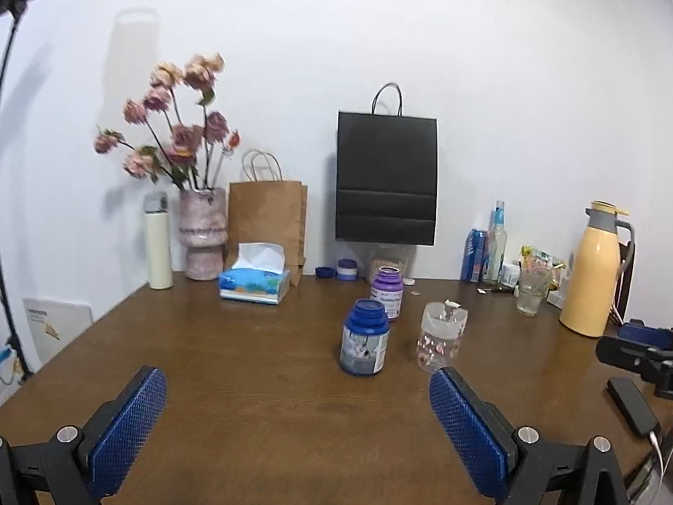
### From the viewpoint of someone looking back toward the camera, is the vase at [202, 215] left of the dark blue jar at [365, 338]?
no

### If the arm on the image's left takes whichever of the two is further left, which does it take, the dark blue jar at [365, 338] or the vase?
the vase

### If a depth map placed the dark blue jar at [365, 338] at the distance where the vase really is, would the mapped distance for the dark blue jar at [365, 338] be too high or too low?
too high

